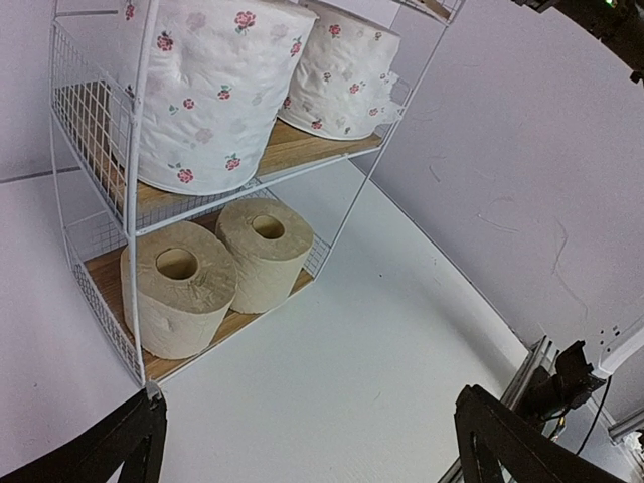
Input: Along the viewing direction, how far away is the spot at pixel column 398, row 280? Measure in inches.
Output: around 23.9 inches
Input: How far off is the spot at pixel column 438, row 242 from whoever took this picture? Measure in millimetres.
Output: around 775 millimetres
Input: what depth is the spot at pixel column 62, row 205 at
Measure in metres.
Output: around 0.442 metres
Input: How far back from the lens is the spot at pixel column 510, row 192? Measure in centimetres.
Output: around 62.4 centimetres
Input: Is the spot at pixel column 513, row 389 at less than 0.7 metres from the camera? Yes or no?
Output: yes
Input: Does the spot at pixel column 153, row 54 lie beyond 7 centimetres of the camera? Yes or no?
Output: yes
